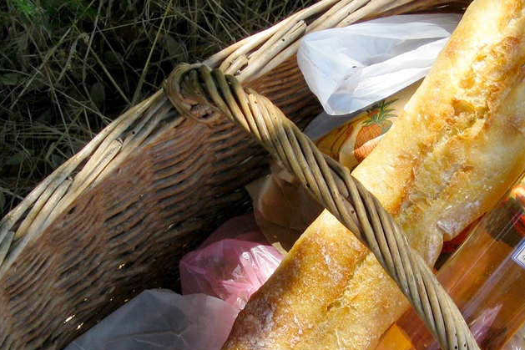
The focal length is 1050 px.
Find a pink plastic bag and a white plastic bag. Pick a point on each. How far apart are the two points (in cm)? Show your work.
Pink plastic bag: at (230, 263), depth ≈ 84.7 cm
White plastic bag: at (371, 58), depth ≈ 83.2 cm
Gap across the image ≈ 20.0 cm
Depth gap = 84.7 - 83.2 = 1.5 cm
Distance = √(gap across the image² + depth gap²) = √(20.0² + 1.5²) = 20.1 cm
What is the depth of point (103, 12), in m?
0.953
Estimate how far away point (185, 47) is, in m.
0.963
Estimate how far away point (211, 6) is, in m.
0.952
